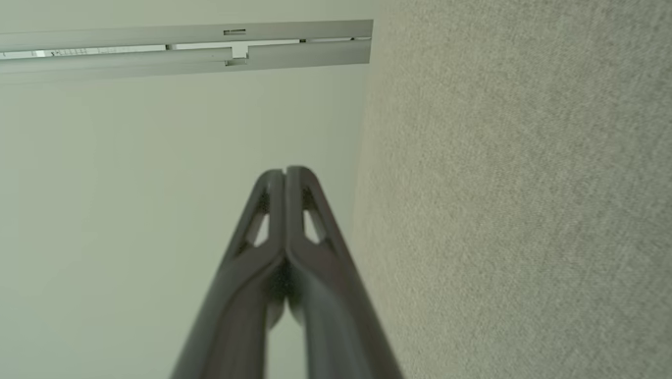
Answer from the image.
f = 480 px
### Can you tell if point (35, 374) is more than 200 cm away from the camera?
no

